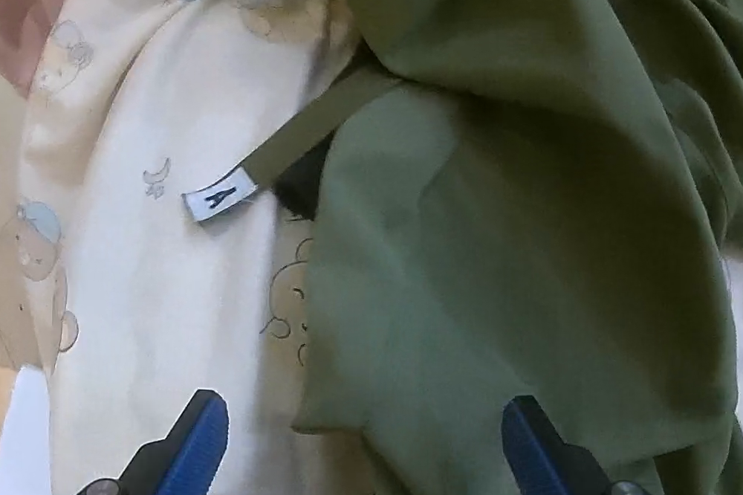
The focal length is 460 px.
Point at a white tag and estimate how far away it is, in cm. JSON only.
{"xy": [209, 201], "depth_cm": 18.4}
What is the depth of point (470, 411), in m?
0.145
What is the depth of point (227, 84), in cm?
20.6
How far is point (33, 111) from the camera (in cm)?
22.4
